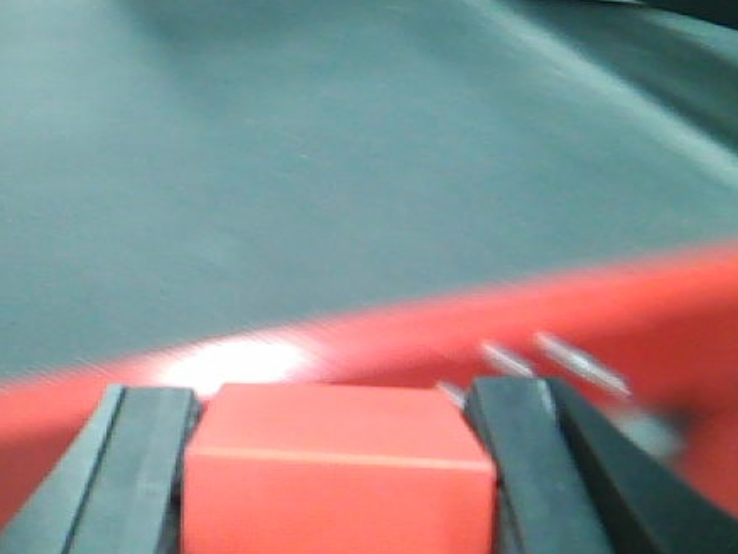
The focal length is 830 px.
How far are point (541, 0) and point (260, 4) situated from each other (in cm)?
35.5

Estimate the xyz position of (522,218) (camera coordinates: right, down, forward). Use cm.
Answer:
(11.6, -4.5, 64.0)

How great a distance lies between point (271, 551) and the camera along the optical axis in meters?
0.095

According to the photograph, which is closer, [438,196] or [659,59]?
[438,196]

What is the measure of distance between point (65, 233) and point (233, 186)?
0.446ft

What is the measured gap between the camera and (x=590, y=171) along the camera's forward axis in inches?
27.79

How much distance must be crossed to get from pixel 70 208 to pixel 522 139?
15.42 inches

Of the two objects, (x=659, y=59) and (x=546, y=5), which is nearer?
(x=659, y=59)

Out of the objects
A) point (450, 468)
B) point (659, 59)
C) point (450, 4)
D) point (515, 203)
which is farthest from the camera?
point (450, 4)

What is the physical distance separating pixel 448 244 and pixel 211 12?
0.534m

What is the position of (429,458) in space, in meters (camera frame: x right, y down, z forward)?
(0.007, 0.020, 0.094)

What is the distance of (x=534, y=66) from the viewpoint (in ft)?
2.892

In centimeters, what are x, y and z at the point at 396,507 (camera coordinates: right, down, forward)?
(0.3, 2.5, 9.5)

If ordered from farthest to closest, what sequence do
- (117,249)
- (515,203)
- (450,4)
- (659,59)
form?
(450,4)
(659,59)
(515,203)
(117,249)

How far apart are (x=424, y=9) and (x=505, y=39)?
0.128 meters

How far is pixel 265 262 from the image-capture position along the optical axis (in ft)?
1.900

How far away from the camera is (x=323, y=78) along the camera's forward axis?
2.744 feet

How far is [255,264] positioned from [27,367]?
0.164 metres

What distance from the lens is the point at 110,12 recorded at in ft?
3.173

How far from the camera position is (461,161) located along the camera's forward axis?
709 mm

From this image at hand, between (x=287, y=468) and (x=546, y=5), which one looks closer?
(x=287, y=468)

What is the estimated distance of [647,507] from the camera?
0.084 meters

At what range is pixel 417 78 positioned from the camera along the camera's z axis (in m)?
0.846
